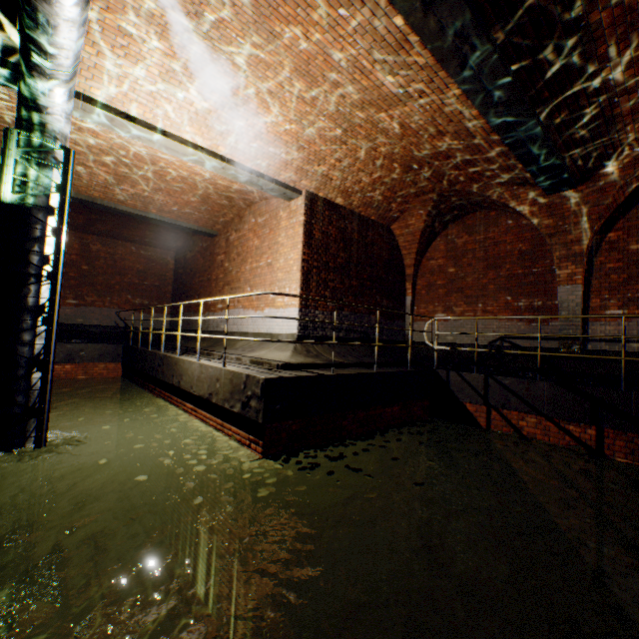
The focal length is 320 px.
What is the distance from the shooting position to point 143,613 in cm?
601

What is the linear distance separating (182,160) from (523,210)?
8.46 metres

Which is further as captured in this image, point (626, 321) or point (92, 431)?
point (92, 431)

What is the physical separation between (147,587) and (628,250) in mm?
12733

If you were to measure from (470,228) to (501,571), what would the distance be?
8.85m

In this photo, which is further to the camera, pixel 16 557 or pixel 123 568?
pixel 123 568

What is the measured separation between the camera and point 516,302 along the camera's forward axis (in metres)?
8.90

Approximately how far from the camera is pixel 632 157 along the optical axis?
6324mm

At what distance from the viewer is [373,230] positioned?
10164 millimetres

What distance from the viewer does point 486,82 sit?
444cm

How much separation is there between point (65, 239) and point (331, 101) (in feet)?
16.1

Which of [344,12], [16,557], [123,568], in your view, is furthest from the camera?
[123,568]

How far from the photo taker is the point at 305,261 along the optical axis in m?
8.26

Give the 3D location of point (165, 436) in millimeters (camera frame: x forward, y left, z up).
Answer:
(8055, 3889, -2958)

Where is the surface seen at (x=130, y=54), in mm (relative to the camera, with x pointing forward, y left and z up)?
(4742, 2808, 3935)

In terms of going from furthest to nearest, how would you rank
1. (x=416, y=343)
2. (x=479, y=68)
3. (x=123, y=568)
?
(x=416, y=343) → (x=123, y=568) → (x=479, y=68)

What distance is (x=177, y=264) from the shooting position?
1538 centimetres

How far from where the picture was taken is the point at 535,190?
7.66m

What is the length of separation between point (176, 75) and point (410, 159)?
4853 mm

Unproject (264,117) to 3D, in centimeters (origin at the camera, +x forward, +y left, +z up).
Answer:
(602, 104, 381)

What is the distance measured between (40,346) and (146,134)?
420 cm

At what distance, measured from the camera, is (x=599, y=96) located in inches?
195
